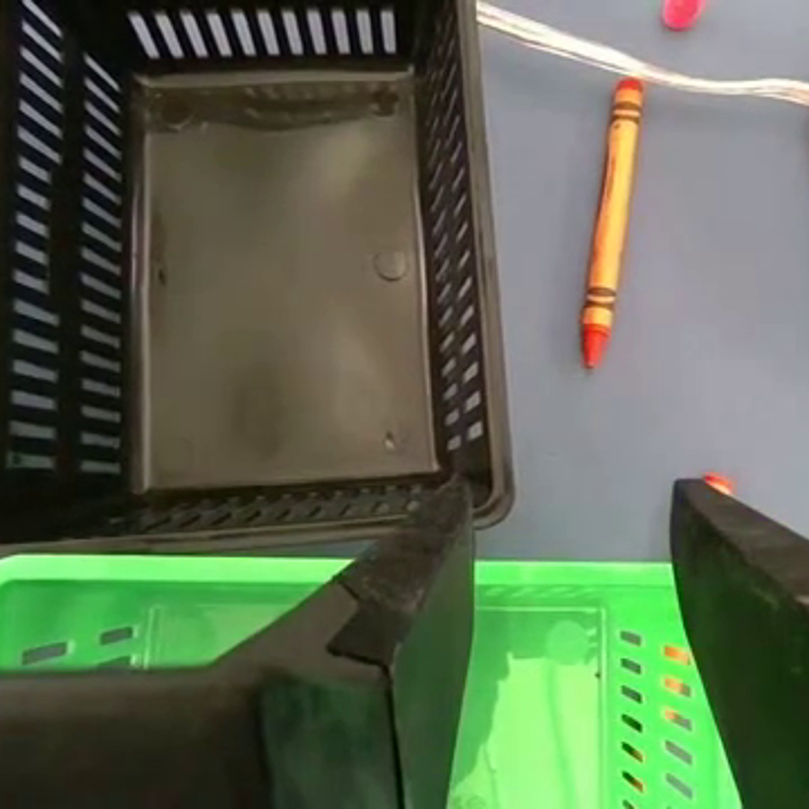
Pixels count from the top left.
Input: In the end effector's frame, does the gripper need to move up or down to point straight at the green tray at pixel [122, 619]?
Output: down
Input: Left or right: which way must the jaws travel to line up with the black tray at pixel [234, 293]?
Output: left
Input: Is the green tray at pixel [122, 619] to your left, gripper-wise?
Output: yep
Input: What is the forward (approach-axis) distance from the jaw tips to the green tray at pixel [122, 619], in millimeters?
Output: 55mm
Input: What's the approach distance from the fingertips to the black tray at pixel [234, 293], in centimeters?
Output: 11.3cm
